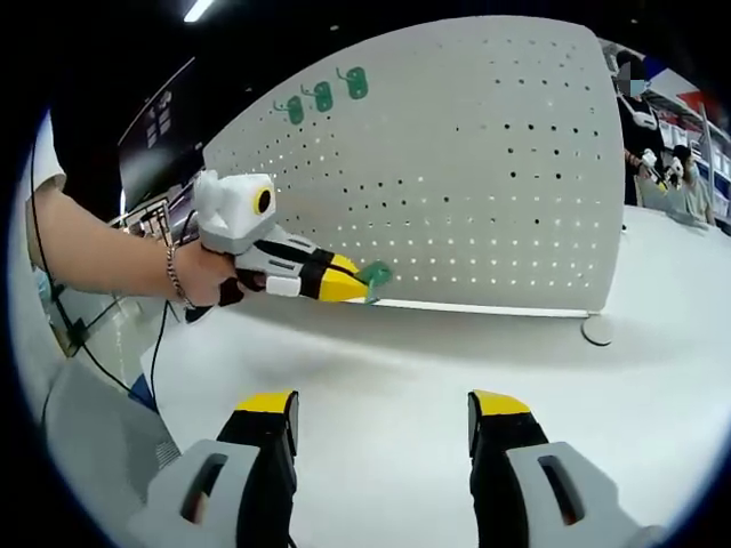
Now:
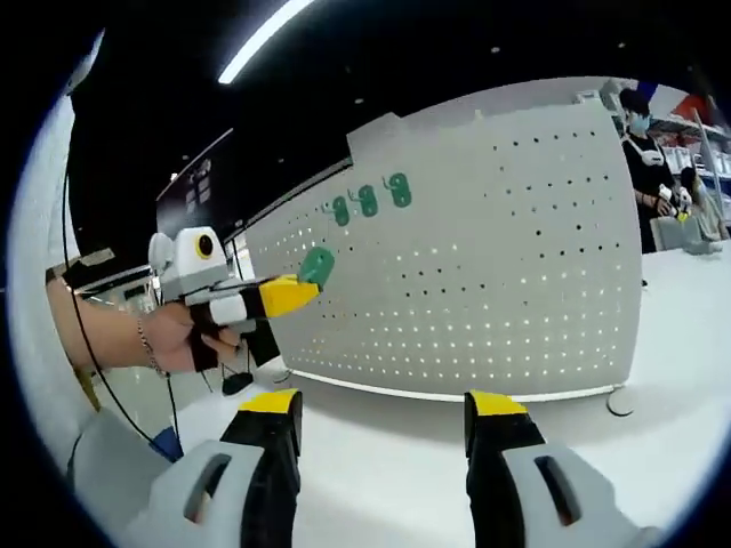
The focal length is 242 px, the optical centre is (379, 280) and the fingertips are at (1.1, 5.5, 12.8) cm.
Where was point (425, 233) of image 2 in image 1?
[385, 137]
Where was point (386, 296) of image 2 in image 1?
[342, 203]
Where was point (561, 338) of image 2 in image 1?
[530, 264]
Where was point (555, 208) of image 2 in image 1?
[531, 128]
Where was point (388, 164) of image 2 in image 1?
[347, 62]
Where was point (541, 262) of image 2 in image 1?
[512, 181]
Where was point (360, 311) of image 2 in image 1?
[317, 224]
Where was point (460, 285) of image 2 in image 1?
[421, 198]
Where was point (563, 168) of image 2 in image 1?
[542, 89]
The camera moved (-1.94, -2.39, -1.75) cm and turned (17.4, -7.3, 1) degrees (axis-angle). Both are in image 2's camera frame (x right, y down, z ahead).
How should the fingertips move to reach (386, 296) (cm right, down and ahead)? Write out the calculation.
Match in image 1: (342, 203)
Lens distortion: too large to triangulate
Depth: about 35.1 cm
Right of the camera = (x - centre x) * depth / focal length = (386 - 379) * 35.1 / 242 = 1.0 cm
Down from the camera = (y - centre y) * depth / focal length = (296 - 280) * 35.1 / 242 = 2.3 cm
From the fingertips = (right, down, depth) - fingertips = (1.0, 2.3, 35.1) - (1.1, 5.5, 12.8) = (-0.1, -3.2, 22.3) cm
Between the fingers? no
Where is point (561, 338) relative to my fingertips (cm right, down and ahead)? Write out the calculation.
Match in image 1: (530, 264)
Lens distortion: too large to triangulate
Depth: about 23.1 cm
Right of the camera: about 22.6 cm
Down from the camera: about 7.3 cm
From the fingertips = (right, down, depth) - fingertips = (22.6, 7.3, 23.1) - (1.1, 5.5, 12.8) = (21.5, 1.8, 10.3) cm
Between the fingers? no
